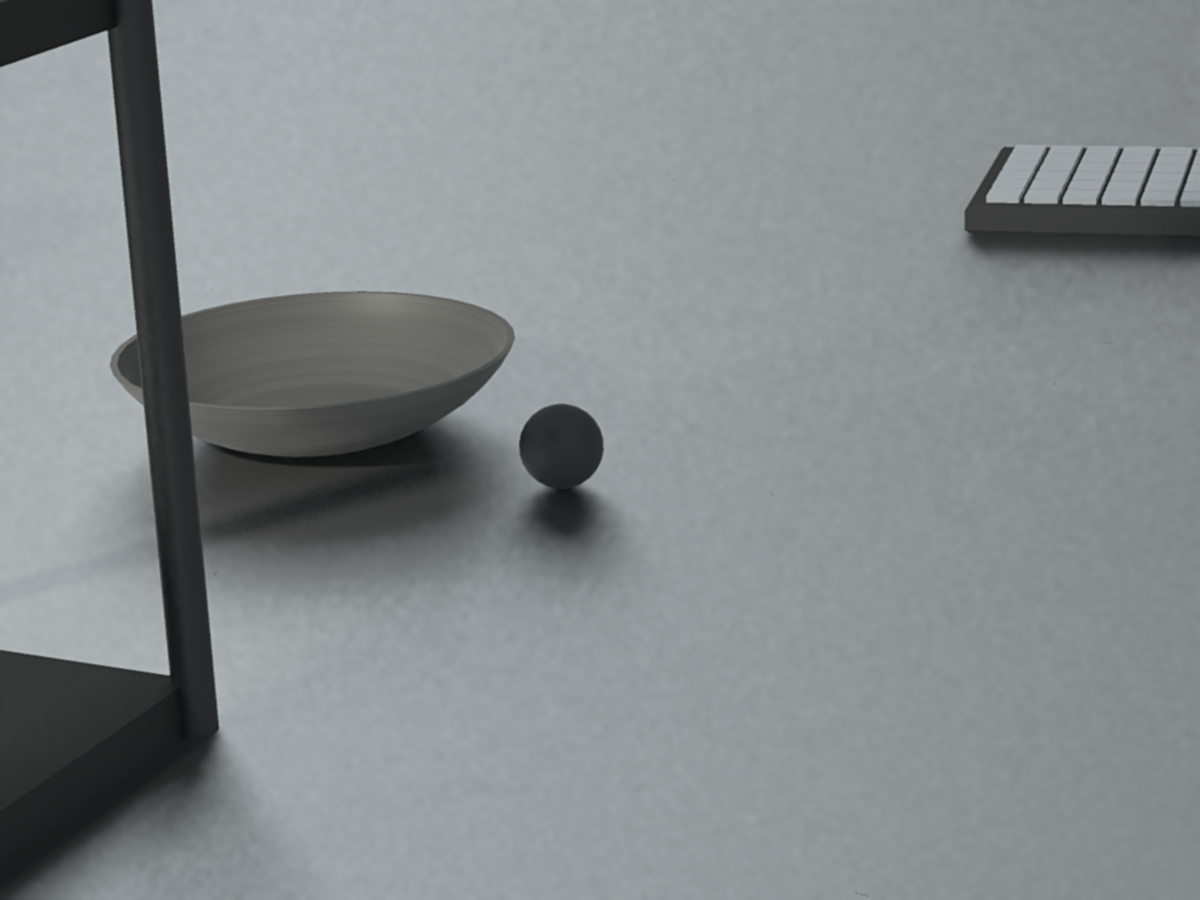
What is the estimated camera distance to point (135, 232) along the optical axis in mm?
949

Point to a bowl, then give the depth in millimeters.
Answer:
[329, 368], 1351 millimeters

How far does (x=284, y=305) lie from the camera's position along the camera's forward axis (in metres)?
1.36

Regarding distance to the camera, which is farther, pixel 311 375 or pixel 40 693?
pixel 311 375

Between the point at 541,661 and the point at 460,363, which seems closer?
the point at 541,661

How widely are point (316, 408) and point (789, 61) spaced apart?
81.6 centimetres

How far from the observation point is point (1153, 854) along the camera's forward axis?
2.927 feet

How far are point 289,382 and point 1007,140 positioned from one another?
21.61 inches

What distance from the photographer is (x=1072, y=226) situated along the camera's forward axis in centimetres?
153.2

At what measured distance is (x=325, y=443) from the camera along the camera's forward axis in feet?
4.05

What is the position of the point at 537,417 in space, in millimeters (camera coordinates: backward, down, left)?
(-1203, -13, 24)

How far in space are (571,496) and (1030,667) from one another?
242mm

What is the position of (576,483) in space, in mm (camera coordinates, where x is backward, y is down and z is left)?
(-1205, 13, 9)

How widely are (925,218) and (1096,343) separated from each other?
234mm

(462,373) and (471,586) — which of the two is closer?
(471,586)

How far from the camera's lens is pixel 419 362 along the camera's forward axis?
1.34m

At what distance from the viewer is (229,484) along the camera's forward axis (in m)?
1.24

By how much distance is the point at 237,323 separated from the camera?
1.35m
